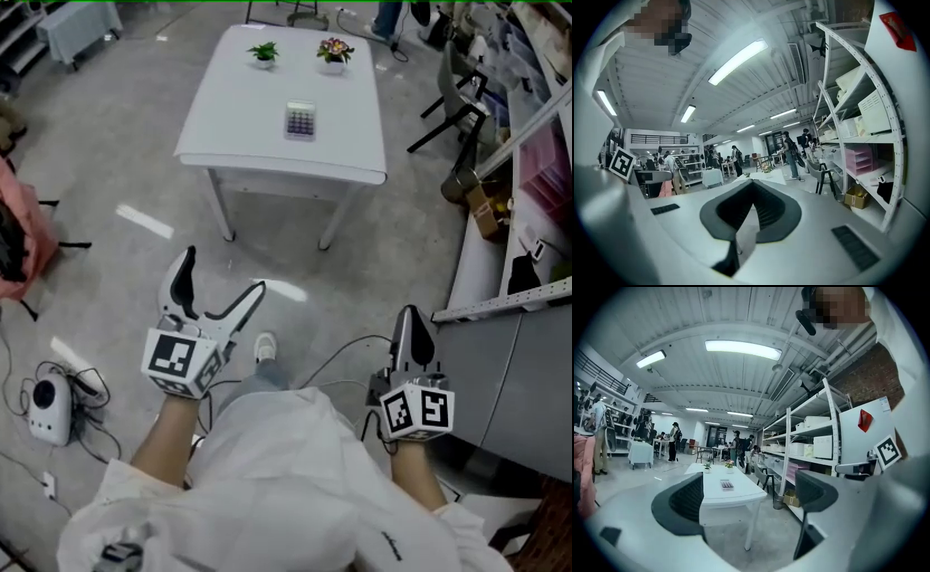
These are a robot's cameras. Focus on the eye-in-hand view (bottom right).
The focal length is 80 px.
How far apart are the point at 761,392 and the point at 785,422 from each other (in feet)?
4.404

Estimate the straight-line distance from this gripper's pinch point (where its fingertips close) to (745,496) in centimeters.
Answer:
52.9

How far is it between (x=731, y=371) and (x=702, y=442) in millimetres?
4434

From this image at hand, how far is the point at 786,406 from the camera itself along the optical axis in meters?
2.949

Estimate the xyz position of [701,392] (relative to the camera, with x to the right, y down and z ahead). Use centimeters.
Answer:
(-200.4, -153.4, 290.8)

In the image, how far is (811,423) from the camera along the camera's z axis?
40.71 inches

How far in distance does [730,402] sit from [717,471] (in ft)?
11.147

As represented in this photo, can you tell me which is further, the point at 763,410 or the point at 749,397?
the point at 763,410

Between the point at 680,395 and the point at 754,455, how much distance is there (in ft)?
15.730

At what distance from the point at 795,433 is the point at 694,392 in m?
3.818

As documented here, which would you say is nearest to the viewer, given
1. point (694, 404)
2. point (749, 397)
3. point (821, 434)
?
point (821, 434)

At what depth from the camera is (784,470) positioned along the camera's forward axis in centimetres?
153.7

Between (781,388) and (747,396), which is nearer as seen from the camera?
(781,388)

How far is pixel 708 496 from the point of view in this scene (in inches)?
15.53

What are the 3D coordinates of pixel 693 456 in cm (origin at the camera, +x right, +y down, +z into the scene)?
(-361.5, 158.1, 453.8)

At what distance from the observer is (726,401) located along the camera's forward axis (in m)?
3.520

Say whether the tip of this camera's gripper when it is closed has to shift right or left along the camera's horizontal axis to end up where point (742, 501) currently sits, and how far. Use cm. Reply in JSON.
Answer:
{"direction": "left", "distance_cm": 6.7}

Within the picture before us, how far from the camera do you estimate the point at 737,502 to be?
419mm

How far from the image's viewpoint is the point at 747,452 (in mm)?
4226

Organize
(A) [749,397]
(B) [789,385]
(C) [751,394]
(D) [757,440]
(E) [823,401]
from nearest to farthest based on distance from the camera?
(E) [823,401], (B) [789,385], (C) [751,394], (A) [749,397], (D) [757,440]

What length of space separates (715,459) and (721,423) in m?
2.193

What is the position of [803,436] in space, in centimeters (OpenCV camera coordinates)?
(118.4, 14.3, 172.3)

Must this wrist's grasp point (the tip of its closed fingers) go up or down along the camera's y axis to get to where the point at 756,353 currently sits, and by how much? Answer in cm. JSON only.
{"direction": "up", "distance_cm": 127.5}

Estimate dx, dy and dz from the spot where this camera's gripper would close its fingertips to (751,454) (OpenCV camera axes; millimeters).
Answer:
(-8, 1168, 4137)

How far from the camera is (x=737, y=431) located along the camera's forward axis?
2.966 metres

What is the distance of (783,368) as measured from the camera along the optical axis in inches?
64.72

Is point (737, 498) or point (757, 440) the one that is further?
point (757, 440)
